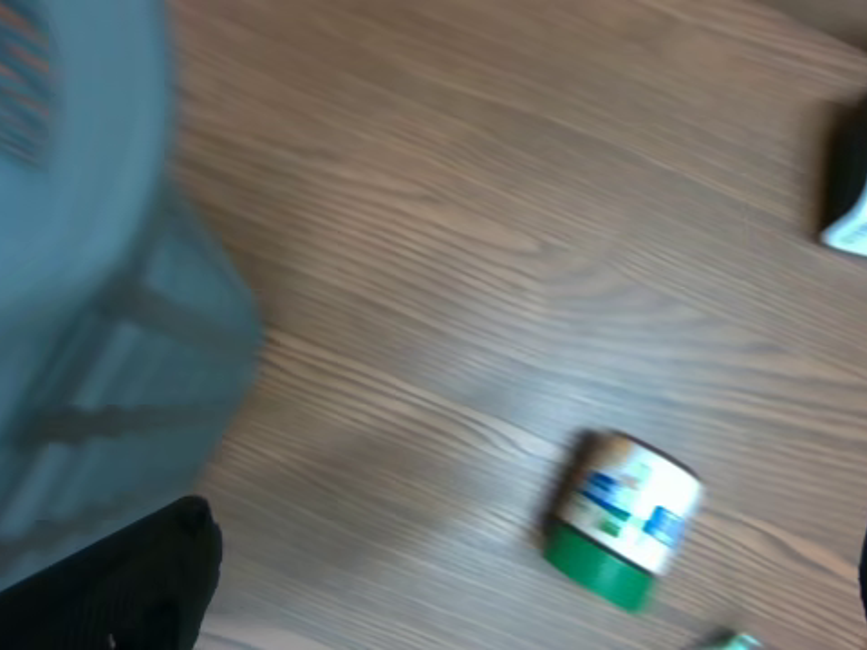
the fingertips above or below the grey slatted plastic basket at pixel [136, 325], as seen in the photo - below
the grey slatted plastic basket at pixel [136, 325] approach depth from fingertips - 0.075 m
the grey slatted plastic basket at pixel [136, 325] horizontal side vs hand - left
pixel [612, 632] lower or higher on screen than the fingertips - lower
